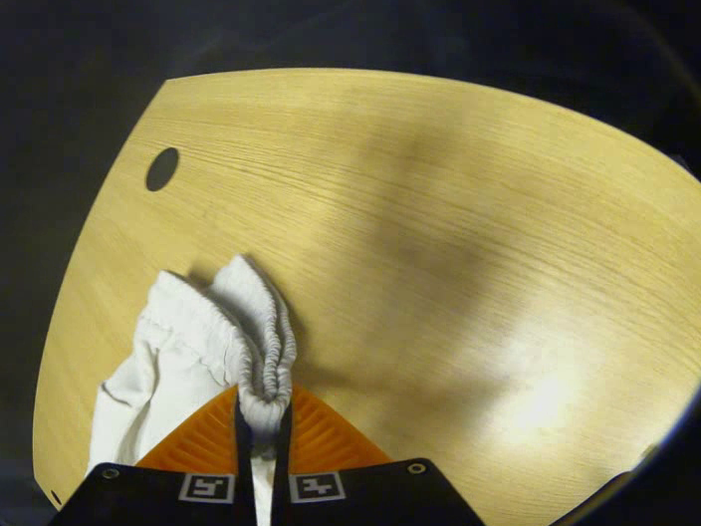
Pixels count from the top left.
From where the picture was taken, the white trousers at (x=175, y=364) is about 17.9 cm away.
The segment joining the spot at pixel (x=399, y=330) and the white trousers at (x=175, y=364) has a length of 14.5 cm.
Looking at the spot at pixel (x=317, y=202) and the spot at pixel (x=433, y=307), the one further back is the spot at pixel (x=317, y=202).
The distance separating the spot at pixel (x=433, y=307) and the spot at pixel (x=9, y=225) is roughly 48.7 cm.
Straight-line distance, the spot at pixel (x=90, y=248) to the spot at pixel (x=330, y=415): 39.9 cm.
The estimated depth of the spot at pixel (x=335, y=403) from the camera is 16.8 cm.
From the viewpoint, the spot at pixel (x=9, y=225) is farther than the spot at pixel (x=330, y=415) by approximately 12.1 cm.
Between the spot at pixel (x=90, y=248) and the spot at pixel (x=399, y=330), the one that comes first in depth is the spot at pixel (x=399, y=330).
